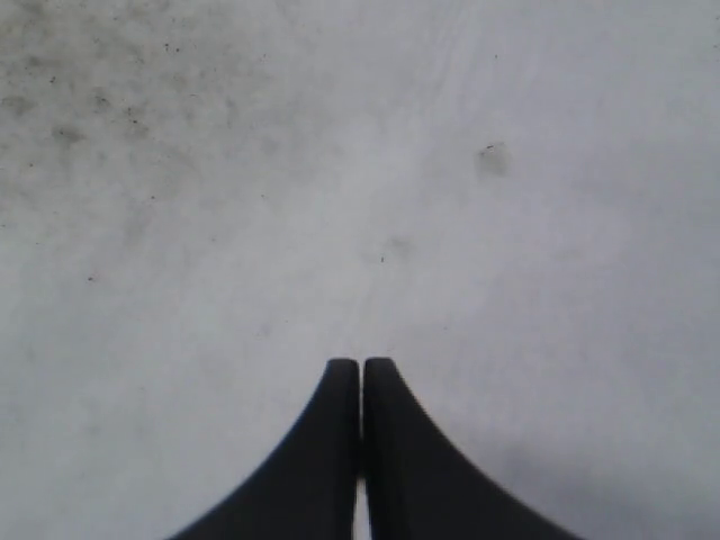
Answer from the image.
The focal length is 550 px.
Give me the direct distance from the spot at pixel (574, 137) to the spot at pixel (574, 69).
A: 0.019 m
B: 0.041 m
B: 0.041 m
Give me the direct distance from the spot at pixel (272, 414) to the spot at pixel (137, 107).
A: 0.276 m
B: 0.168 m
B: 0.168 m
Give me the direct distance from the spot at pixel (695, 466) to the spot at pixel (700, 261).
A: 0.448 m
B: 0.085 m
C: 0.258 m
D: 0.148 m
B: 0.085 m
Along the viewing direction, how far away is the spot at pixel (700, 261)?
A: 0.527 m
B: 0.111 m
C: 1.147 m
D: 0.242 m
D: 0.242 m
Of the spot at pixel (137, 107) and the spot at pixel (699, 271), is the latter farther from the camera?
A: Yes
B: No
B: No
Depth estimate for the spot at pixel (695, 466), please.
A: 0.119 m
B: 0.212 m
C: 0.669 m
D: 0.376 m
B: 0.212 m
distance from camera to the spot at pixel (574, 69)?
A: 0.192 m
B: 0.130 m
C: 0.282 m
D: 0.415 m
C: 0.282 m
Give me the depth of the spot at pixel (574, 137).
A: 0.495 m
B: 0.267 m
B: 0.267 m
